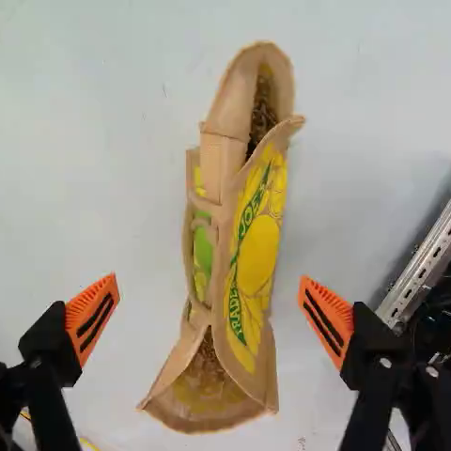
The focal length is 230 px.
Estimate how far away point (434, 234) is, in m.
0.454
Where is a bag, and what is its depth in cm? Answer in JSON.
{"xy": [256, 254], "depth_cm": 42.0}
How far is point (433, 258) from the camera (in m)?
0.452
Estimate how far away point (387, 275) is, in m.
0.541
